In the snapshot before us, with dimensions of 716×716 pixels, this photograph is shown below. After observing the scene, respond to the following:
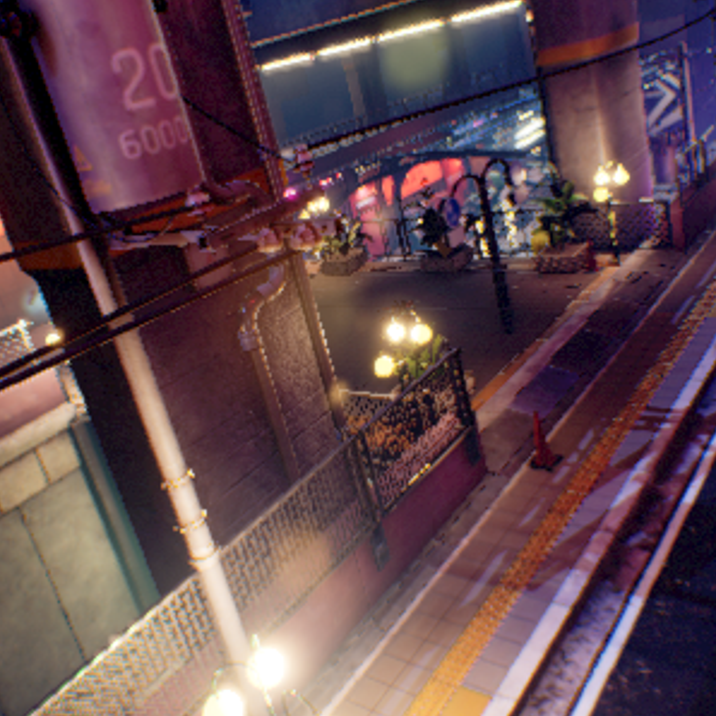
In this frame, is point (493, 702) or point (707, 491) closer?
point (493, 702)

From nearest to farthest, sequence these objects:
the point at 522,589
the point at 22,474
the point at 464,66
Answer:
the point at 522,589 < the point at 22,474 < the point at 464,66

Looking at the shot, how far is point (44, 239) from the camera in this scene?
7.98m

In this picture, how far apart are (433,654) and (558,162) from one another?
14063 mm

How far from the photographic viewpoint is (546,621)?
8.53 meters

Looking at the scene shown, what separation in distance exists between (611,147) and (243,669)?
613 inches

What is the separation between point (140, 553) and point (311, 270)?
9.71m

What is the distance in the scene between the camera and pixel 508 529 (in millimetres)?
10120

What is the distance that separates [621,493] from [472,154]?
25.5 meters

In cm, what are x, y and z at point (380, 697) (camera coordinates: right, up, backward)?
(23, -348, -811)

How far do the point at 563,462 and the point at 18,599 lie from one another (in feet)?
41.0

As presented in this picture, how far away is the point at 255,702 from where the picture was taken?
24.6ft

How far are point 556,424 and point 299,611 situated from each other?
5699 mm

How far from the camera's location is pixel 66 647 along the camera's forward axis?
18036mm

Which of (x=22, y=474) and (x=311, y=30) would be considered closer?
(x=22, y=474)

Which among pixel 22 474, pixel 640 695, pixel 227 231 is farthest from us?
pixel 22 474

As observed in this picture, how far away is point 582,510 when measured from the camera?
33.2ft

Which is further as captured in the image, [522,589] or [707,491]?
[707,491]

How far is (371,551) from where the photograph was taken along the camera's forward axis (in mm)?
9249

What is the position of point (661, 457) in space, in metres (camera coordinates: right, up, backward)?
(4.28, -1.38, -10.93)

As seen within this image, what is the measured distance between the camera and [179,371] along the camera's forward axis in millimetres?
8731

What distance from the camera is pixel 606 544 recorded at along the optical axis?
943 cm

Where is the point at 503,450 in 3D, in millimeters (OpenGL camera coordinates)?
(2195, -1368, -11712)
